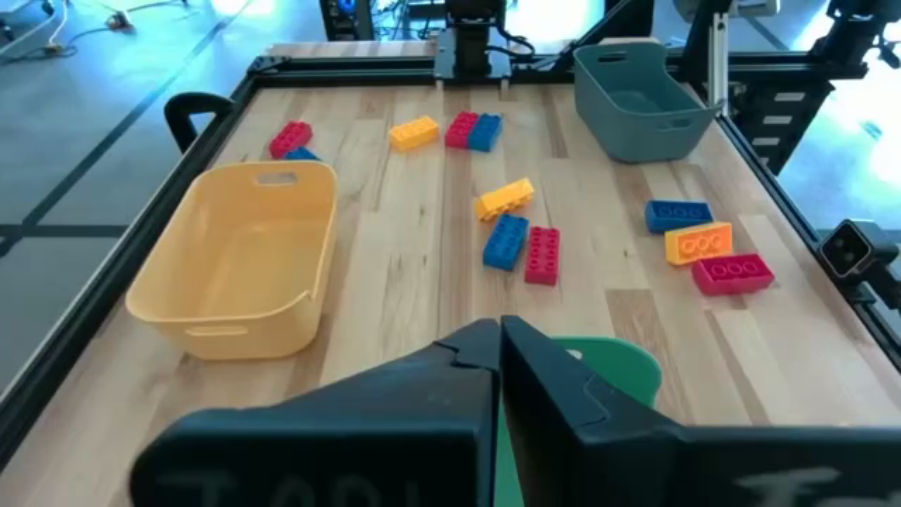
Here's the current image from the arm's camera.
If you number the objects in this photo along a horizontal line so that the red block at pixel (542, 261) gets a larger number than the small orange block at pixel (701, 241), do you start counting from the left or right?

Right.

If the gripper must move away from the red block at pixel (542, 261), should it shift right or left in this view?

Left.

